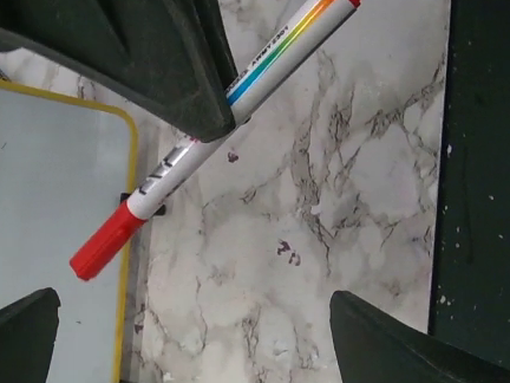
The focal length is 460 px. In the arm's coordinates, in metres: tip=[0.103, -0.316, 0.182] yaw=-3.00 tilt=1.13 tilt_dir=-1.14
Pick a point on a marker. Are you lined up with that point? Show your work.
Marker: pixel (334, 1)
Spot straight below the gripper: (336, 313)
Error right in the picture ≈ 0.056 m
Error up in the picture ≈ 0.072 m
Picture right, in the arm's axes = (cos(yaw), sin(yaw)) = (cos(-3.00), sin(-3.00)) = (-0.990, -0.141)
Picture up, in the arm's axes = (-sin(yaw), cos(yaw)) = (0.141, -0.990)
Move = error right × picture right + error up × picture up = 0.056 × (-0.990, -0.141) + 0.072 × (0.141, -0.990) = (-0.045, -0.079) m
New position = tip + move = (0.103, -0.316) + (-0.045, -0.079) = (0.058, -0.395) m
Length of the move = √((-0.045)² + (-0.079)²) = 0.091 m
Lined up (within 0.02 m)? 0.091 ≥ 0.02, so no
